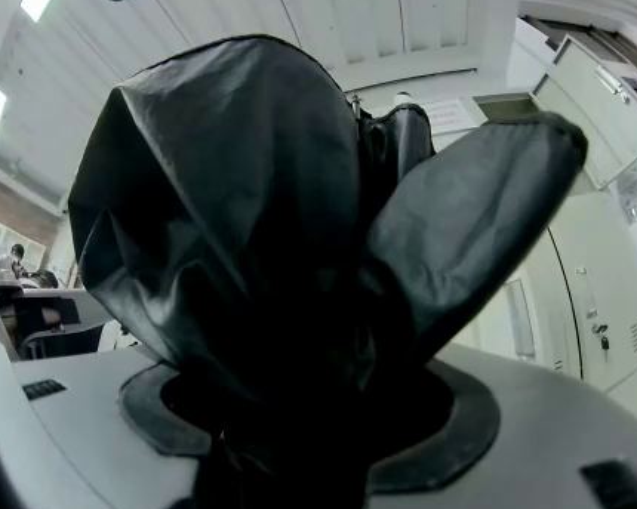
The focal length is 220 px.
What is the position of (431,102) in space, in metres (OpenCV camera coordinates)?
(0.383, -0.483, 0.589)

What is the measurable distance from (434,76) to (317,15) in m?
0.929

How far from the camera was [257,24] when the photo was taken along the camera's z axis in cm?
98.0

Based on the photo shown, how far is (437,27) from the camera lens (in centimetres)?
98.1

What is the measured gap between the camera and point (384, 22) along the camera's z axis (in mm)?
996

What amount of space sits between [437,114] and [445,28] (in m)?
1.320

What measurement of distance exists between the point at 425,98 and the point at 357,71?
543 millimetres

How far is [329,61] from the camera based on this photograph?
128.1cm

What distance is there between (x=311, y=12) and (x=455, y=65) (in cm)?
107.1

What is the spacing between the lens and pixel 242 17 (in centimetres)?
91.6

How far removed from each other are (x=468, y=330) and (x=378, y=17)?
5.887ft

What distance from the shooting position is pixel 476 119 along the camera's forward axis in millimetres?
524

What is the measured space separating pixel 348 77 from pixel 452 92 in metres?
0.739

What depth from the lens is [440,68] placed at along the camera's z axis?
113.8 centimetres

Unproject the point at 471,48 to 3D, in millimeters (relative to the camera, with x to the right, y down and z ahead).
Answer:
(1176, -1455, 1041)

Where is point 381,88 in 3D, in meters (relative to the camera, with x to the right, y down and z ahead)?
(0.474, -1.176, 1.307)

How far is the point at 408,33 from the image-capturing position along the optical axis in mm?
1051

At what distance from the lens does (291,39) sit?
3.622 feet
